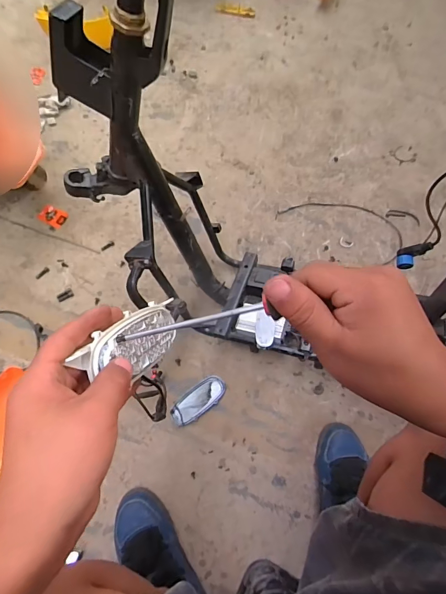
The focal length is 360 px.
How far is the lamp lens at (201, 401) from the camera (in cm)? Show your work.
Edges: (173, 420), (223, 381)
Physical size ≈ 13.9 cm
Size in pixels = √((223 - 173)² + (420 - 381)²) = 63 px
Distance = focal length × physical size / size in pixels = 360 × 13.9 / 63 = 79.4 cm
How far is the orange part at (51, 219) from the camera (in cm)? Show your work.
Edges: (43, 209), (64, 224)
Physical size ≈ 7.0 cm
Size in pixels = √((64 - 43)² + (224 - 209)²) = 26 px
Distance = focal length × physical size / size in pixels = 360 × 7.0 / 26 = 96.9 cm
